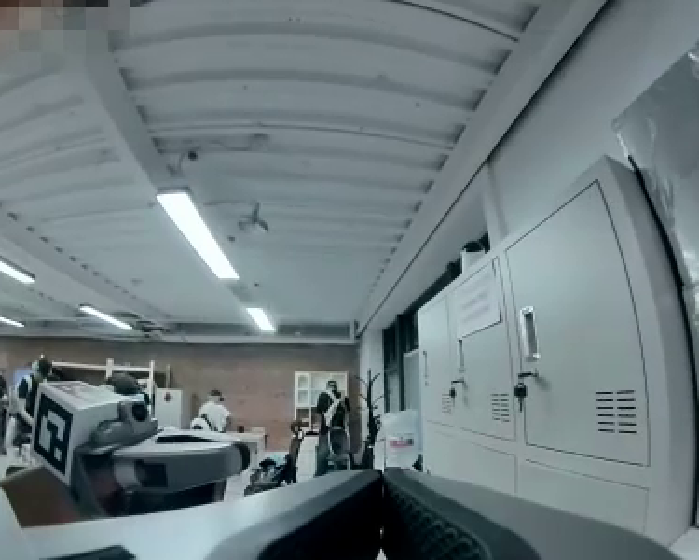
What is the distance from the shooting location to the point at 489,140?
4.215 feet

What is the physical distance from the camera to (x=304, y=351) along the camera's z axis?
4.848 m

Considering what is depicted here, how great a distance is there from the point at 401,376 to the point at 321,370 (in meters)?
1.712

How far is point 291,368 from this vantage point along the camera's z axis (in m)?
4.747

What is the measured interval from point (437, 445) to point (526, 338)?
1.784 ft

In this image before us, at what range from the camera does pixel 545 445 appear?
1.200ft

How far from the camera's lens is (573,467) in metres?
0.295

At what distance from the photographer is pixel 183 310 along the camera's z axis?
14.683 feet

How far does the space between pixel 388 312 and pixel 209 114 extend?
3026 mm

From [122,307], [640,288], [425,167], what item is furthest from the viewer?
[122,307]

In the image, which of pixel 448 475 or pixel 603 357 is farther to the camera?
pixel 448 475

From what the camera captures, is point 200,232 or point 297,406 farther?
point 297,406

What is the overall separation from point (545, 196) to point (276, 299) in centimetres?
367.0

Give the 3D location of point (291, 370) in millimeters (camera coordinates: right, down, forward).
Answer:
(-1025, 1539, 4736)

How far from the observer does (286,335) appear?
461.0 cm

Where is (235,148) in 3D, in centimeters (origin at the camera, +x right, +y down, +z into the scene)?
(-68.0, -79.3, 164.3)

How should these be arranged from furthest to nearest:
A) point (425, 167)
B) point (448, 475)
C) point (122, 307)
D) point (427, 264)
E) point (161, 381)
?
point (161, 381)
point (122, 307)
point (427, 264)
point (425, 167)
point (448, 475)

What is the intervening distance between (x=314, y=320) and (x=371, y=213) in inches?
103.39

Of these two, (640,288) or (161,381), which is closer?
(640,288)

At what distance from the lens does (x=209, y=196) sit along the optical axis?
6.676 feet

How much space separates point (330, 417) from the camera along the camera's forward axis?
3733mm

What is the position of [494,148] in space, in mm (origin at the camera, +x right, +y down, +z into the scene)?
(745, -725, 1365)

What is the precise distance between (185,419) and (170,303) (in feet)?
6.658
